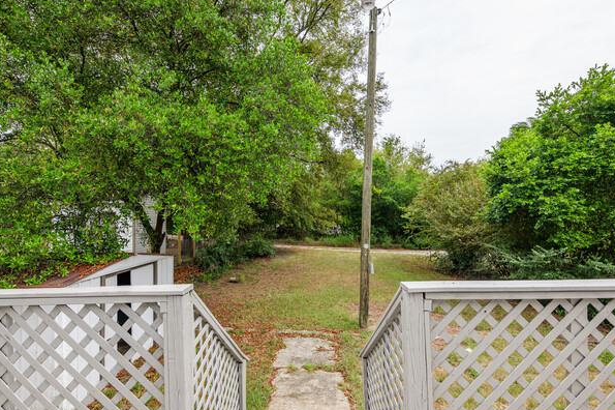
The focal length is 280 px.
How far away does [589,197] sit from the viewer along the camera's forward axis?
18.1 feet

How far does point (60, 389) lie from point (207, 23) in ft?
17.2

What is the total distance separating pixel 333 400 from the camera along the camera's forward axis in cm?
339

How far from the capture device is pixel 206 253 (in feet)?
36.7

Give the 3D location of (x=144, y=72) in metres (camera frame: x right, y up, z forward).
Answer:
(-2.58, 2.08, 4.31)

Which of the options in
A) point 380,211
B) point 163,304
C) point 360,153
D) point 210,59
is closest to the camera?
point 163,304

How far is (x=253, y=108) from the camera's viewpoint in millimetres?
4893

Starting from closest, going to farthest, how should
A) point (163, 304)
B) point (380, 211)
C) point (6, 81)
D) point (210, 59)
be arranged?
point (163, 304), point (6, 81), point (210, 59), point (380, 211)

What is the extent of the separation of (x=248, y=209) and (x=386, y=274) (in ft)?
22.4

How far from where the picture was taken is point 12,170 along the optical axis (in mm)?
3521

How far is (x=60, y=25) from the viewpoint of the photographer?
4.16 metres

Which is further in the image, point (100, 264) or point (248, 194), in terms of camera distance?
point (248, 194)

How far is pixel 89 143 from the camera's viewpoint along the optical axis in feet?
12.8

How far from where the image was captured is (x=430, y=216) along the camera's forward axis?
10410 mm

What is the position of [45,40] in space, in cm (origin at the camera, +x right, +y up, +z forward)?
(-407, 254, 420)

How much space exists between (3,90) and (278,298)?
268 inches

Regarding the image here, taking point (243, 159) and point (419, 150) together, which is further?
point (419, 150)

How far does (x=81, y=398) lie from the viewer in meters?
3.54

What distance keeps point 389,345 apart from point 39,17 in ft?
21.4

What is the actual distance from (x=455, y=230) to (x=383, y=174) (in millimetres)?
11356

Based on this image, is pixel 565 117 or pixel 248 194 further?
pixel 565 117

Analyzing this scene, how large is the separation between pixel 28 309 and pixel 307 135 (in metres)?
4.86

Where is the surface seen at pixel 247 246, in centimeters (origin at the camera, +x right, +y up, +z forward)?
(-289, -201, 1313)
